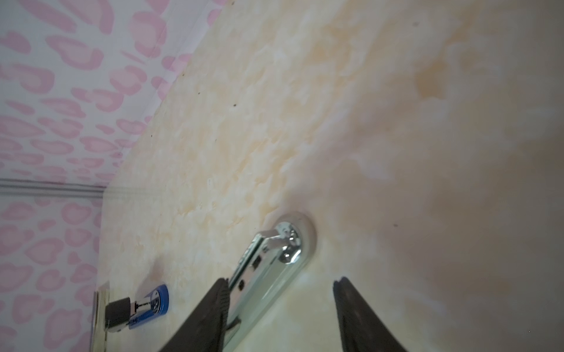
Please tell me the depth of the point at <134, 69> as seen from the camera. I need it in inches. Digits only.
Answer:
14.2
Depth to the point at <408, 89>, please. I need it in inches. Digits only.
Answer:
4.5
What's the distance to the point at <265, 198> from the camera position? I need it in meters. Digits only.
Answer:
0.178
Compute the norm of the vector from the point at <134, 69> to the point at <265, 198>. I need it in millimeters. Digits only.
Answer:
373
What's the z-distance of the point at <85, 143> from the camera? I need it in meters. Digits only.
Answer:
0.500
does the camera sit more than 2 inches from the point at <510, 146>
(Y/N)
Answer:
Y.
